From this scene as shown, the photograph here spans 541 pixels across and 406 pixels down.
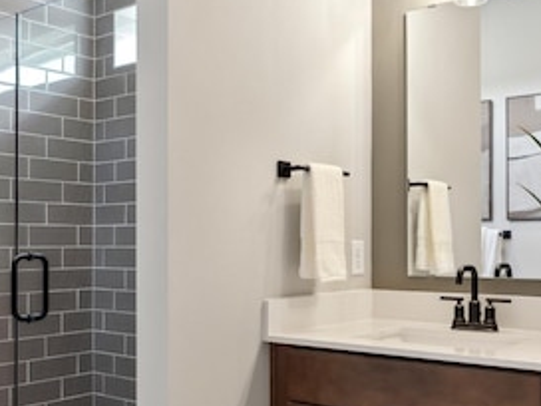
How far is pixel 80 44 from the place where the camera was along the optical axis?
335 centimetres

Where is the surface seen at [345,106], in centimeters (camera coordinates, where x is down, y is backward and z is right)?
(-34, -244, 27)

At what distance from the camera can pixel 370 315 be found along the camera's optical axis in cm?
251

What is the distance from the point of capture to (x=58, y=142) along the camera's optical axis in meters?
3.29

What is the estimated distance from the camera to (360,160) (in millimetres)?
2517

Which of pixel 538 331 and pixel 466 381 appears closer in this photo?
pixel 466 381

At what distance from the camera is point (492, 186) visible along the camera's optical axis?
226 cm

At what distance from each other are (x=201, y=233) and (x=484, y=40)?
3.85 ft

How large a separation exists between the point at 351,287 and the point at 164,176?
92cm

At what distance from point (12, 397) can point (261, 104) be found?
6.18 feet

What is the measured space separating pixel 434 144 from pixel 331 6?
1.94ft

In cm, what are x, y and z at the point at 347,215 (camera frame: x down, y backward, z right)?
(5, -244, 28)

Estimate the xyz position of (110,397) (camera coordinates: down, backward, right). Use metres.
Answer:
(0.92, -3.31, -0.75)

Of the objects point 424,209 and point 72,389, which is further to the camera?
point 72,389

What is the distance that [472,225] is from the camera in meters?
2.30

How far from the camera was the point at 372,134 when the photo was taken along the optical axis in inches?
101

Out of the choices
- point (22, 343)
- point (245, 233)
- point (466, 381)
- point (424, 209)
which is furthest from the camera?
point (22, 343)

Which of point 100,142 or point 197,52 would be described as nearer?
point 197,52

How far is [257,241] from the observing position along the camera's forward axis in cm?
207

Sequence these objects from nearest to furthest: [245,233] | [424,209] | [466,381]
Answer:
[466,381]
[245,233]
[424,209]

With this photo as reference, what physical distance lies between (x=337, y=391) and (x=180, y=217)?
2.13ft

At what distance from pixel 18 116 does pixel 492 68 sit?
202 cm

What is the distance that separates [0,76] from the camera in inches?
122
